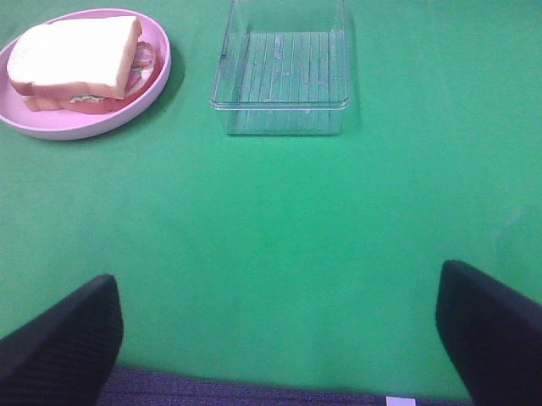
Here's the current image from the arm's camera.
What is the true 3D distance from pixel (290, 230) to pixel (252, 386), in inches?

5.0 inches.

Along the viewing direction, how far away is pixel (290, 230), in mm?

365 millimetres.

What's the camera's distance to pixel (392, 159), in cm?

39.9 centimetres.

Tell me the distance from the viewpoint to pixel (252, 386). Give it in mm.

297 millimetres.

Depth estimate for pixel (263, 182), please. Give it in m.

0.396 metres.

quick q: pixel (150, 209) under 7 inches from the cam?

Nope.

